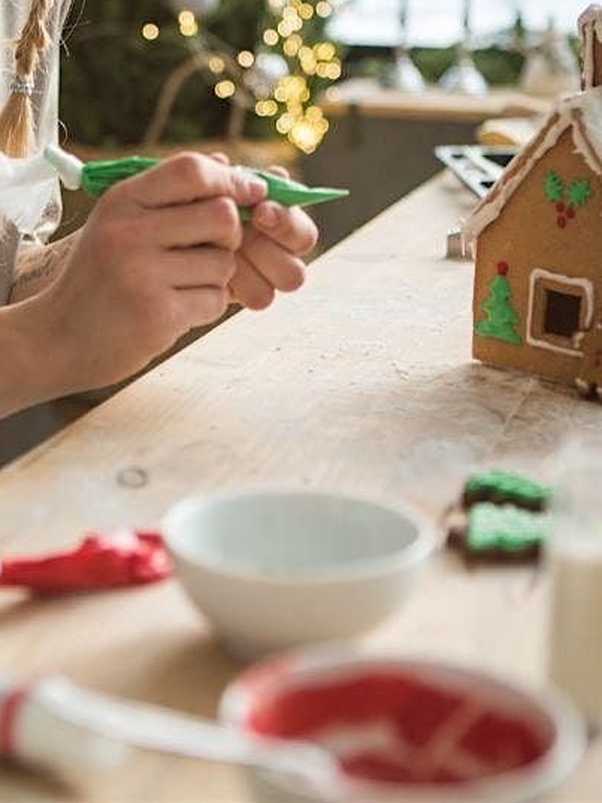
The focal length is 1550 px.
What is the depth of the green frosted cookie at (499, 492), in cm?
91.4
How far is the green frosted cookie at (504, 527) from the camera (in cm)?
84.2
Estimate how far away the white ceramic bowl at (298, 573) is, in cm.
72.8
